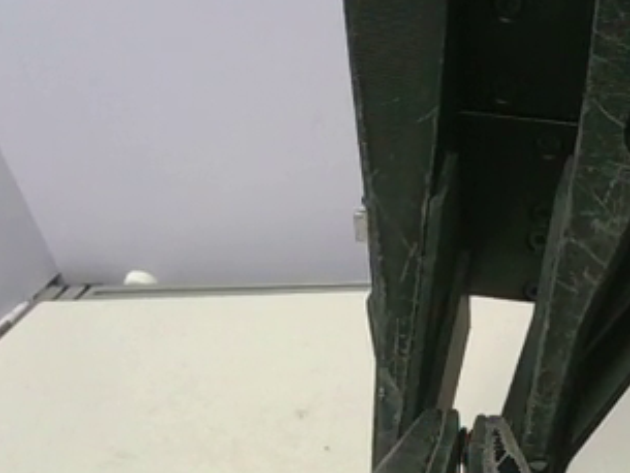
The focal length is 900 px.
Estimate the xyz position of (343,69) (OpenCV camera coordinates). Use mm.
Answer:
(31, -153, 854)

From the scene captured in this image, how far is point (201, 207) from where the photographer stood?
39.11 inches

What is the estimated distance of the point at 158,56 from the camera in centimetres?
92.6

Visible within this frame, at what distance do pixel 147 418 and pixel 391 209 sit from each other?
64.7cm

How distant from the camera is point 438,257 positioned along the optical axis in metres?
0.17

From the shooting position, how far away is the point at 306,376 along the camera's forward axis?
0.77 metres

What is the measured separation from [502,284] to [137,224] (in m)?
0.86

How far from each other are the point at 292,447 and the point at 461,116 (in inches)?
21.02

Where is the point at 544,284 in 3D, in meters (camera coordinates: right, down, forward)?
(0.042, 0.008, 0.159)

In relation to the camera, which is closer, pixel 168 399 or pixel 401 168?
pixel 401 168

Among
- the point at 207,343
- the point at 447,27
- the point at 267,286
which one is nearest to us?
the point at 447,27

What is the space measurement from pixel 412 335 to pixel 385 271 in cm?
1.3

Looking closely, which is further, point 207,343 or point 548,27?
point 207,343

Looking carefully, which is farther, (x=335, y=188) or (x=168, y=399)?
(x=335, y=188)

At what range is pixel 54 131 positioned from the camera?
1020mm

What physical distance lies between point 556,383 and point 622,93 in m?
0.05

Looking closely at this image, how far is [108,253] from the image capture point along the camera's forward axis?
1075mm

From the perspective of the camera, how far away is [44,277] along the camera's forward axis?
1106mm

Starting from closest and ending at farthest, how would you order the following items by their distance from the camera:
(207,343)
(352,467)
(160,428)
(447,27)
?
1. (447,27)
2. (352,467)
3. (160,428)
4. (207,343)

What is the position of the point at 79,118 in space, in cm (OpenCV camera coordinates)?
(-23.4, -11.8, 100.0)

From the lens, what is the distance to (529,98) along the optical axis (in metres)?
0.18

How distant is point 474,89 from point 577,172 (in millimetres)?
36

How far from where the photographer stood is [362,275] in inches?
37.63
